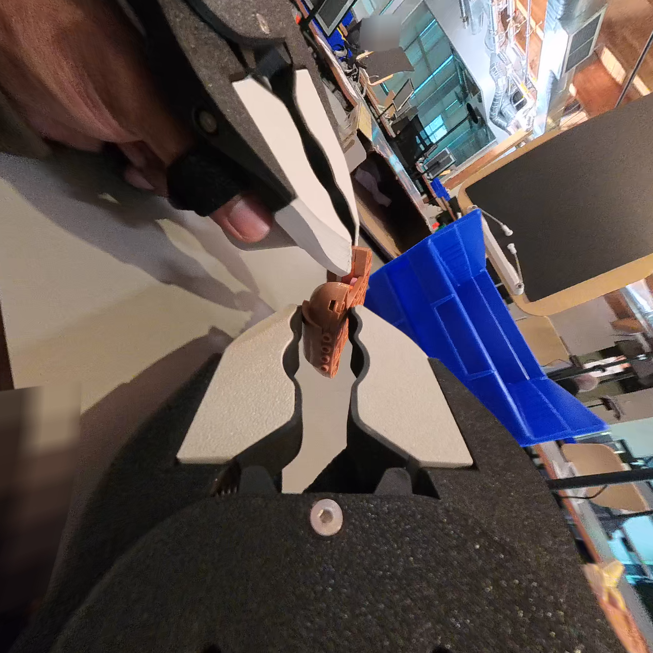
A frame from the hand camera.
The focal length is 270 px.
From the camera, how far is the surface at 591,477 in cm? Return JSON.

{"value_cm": 60}

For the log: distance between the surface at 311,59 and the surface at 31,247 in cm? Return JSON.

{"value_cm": 16}

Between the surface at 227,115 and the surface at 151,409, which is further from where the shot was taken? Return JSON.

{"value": "surface at 151,409"}

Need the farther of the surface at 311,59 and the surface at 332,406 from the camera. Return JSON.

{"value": "surface at 332,406"}

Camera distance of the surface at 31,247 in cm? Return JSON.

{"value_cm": 12}

